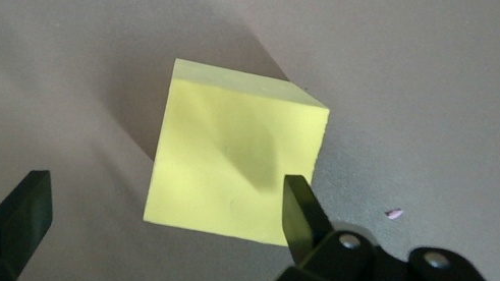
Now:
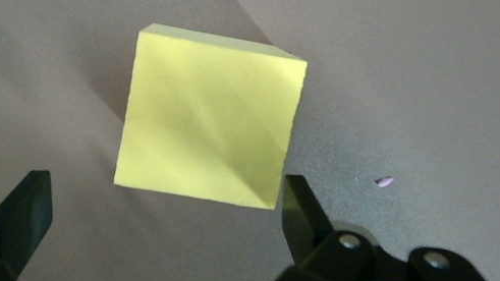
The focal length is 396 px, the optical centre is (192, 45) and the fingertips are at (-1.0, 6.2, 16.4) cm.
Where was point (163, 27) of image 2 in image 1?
[189, 65]
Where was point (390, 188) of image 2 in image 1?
[399, 220]
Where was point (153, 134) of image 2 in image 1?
[182, 174]
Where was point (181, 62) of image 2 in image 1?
[211, 106]
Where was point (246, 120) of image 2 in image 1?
[271, 162]
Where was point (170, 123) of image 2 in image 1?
[199, 163]
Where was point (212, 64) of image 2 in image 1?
[240, 108]
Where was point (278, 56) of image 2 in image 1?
[304, 104]
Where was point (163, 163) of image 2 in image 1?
[190, 202]
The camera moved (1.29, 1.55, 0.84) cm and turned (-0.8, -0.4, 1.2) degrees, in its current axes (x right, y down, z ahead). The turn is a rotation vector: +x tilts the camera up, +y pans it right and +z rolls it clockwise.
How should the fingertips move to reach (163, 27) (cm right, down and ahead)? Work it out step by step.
Match in image 1: (189, 65)
Lens distortion: small
Without the rotation = (189, 65) rotated by (0.8, 0.4, -1.2) degrees = (192, 59)
Parallax in y = 59 - 27 = 32 px
Pixels from centre = 59 - 45 = 14 px
Depth = (focal length * move down - pixels from centre * move ahead) / parallax = (396 * 1.55 - 14 * 0.84) / 32 = (613.8 - 11.76) / 32 = 602.04 / 32 = 18.8 cm
Right of the camera = (x - centre x) * depth / focal length = (163 - 192) * 18.8 / 396 = -1.4 cm
Down from the camera = (y - centre y) * depth / focal length = (27 - 45) * 18.8 / 396 = -0.9 cm
From the fingertips = (right, down, depth) - fingertips = (-1.4, -0.9, 18.8) - (-1.0, 6.2, 16.4) = (-0.4, -7.1, 2.4) cm
If I closed now, would that point be between the fingertips? no
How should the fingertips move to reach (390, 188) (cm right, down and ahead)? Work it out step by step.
Match in image 1: (399, 220)
Lens distortion: small
Without the rotation = (399, 220) rotated by (0.8, 0.4, -1.2) degrees = (405, 210)
Parallax in y = 210 - 188 = 22 px
Pixels from centre = 210 - 45 = 165 px
Depth = (focal length * move down - pixels from centre * move ahead) / parallax = (396 * 1.55 - 165 * 0.84) / 22 = (613.8 - 138.6) / 22 = 475.2 / 22 = 21.6 cm
Right of the camera = (x - centre x) * depth / focal length = (390 - 192) * 21.6 / 396 = 10.8 cm
Down from the camera = (y - centre y) * depth / focal length = (188 - 45) * 21.6 / 396 = 7.8 cm
From the fingertips = (right, down, depth) - fingertips = (10.8, 7.8, 21.6) - (-1.0, 6.2, 16.4) = (11.8, 1.6, 5.2) cm
If I closed now, would that point be between the fingertips? no
